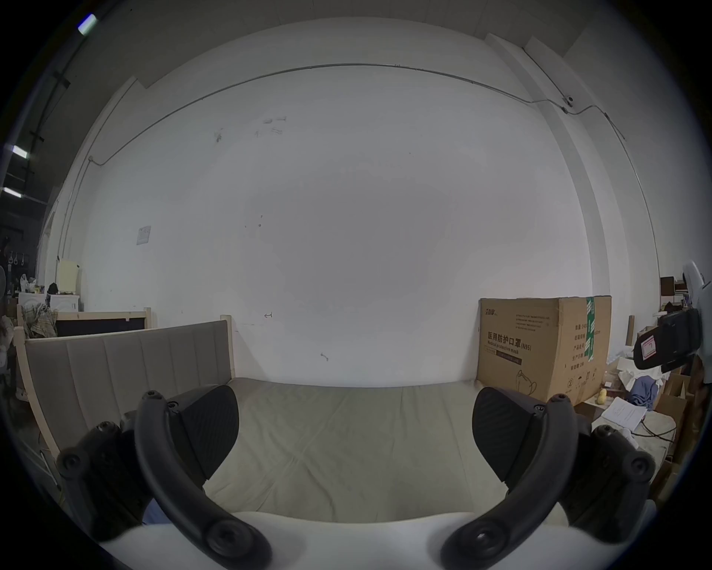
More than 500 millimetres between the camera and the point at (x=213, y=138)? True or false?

True.

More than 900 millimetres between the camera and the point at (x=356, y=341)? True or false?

True.

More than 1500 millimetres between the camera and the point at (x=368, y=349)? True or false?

False.

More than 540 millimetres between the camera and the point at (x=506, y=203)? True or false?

True.

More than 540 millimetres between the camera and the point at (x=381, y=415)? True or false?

True.

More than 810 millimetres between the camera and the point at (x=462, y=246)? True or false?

True.

